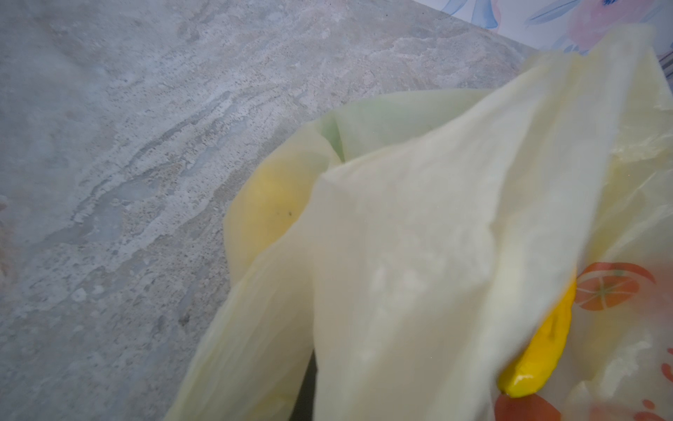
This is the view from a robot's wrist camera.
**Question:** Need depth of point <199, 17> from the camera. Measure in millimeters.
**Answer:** 215 millimeters

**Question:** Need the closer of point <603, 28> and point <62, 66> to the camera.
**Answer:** Point <62, 66>

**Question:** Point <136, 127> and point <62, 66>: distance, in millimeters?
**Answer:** 66 millimeters

